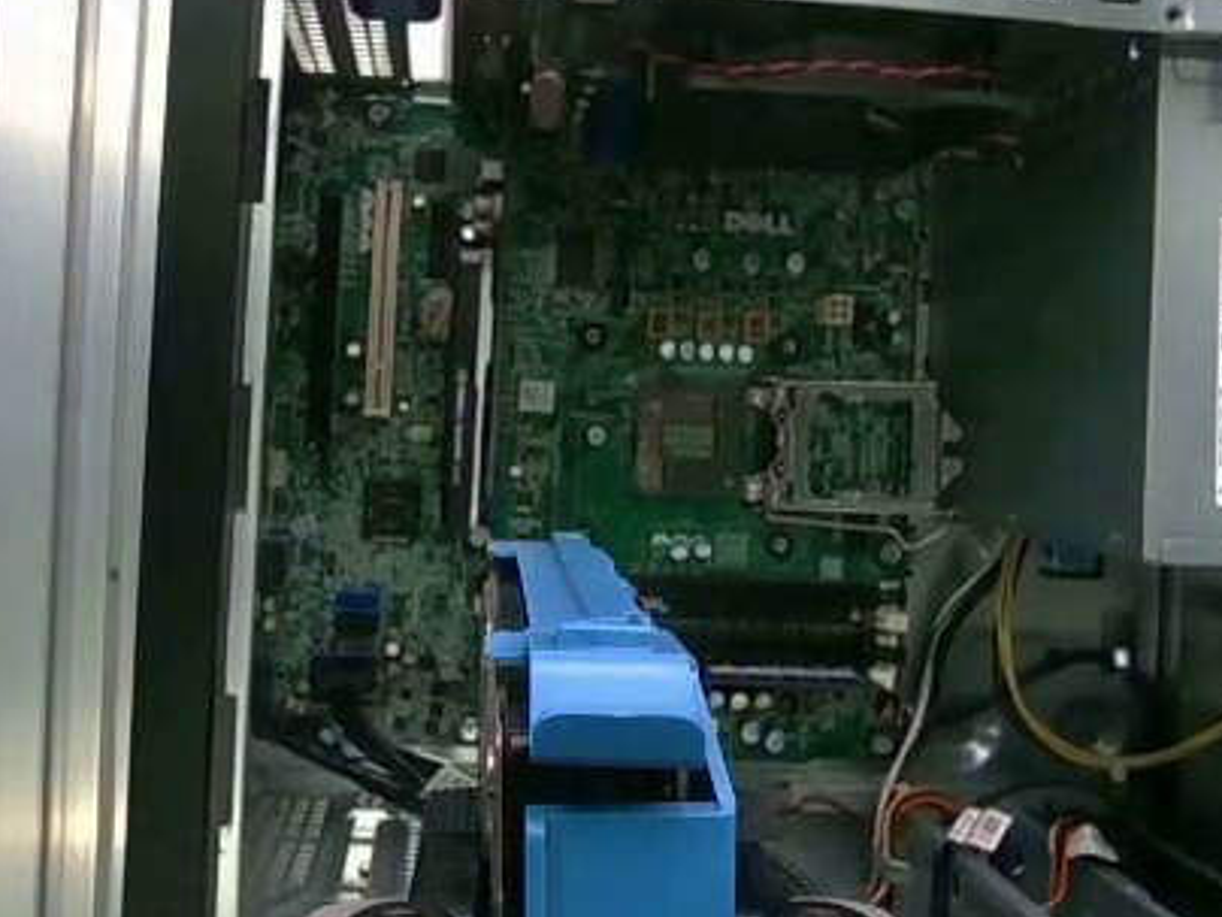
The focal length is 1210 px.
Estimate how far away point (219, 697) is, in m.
0.29
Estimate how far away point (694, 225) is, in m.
0.45
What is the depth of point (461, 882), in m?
0.13
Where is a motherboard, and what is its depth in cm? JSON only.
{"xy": [533, 340], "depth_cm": 45.0}
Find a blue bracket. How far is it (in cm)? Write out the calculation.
Position in the image: (627, 882)
Edges: (524, 818), (732, 799)
Size in the image = √((732 − 524)² + (818 − 799)²) = 209 px
Physical size ≈ 2.1 cm
Distance = focal length × physical size ÷ size in the image = 1210 × 2.1 ÷ 209 = 12.2 cm
